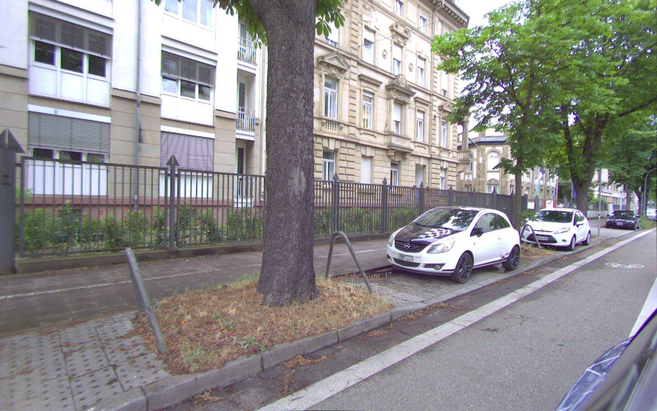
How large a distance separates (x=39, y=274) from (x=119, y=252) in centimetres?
205

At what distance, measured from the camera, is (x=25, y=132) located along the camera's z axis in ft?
33.7

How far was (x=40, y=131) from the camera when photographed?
1053cm

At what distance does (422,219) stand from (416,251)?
1.63 m

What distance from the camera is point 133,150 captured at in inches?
481

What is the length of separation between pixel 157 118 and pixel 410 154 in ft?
54.6

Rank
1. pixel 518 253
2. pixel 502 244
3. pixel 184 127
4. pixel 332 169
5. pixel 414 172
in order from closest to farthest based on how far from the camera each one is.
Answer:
pixel 502 244 < pixel 518 253 < pixel 184 127 < pixel 332 169 < pixel 414 172

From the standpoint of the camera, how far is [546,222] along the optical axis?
41.4 feet

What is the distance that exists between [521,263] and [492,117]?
16.8 ft

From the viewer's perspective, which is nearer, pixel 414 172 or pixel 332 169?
pixel 332 169

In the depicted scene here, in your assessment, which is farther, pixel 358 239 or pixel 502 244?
pixel 358 239

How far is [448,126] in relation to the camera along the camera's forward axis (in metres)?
27.5

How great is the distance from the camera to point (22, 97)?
33.5 ft

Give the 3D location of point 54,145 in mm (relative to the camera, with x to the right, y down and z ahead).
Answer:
(-8548, -1697, 10763)

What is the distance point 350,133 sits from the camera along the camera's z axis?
19643 millimetres

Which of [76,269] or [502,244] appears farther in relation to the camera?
[502,244]

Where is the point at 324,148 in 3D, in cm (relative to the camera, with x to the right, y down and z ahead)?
(4, -279, 1871)

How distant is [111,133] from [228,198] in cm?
639

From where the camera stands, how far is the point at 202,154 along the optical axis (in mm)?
13993

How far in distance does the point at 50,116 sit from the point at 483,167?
3696 centimetres

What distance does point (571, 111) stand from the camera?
16.4 meters

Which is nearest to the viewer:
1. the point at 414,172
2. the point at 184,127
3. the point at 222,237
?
the point at 222,237

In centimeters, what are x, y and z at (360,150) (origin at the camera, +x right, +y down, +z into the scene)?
(218, -294, 2046)
